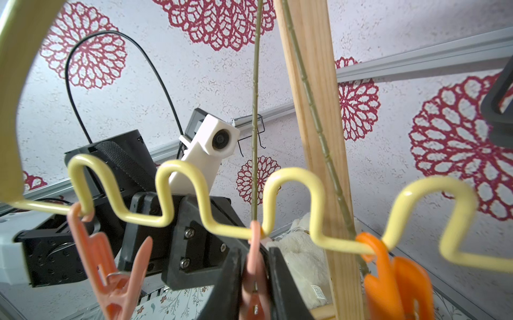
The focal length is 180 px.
Question: Which half of the picture would contain the orange clothespin at x=401, y=286, right or left, after a flip that keeps the left and right edges where they are?
Answer: right

Question: To put a marker next to the orange clothespin at x=401, y=286 on the side farthest from the pink clothespin at x=116, y=287, should it go on the right or left of the orange clothespin at x=401, y=286 in the photo?
Answer: right

Question: Which would a tape measure from the camera show a smaller reading for, the red flower at x=453, y=150 or the orange clothespin at x=401, y=286?
Answer: the orange clothespin

Question: If the pink clothespin at x=116, y=287 were pushed straight away from the red flower at x=453, y=150, which way would it move from the camera's view, left or right?
Answer: left

Question: A robot must accept the correct claim about distance to the camera. Which does it accept: the orange clothespin at x=401, y=286 is nearer or the red flower at x=453, y=150 is nearer?
Answer: the orange clothespin is nearer

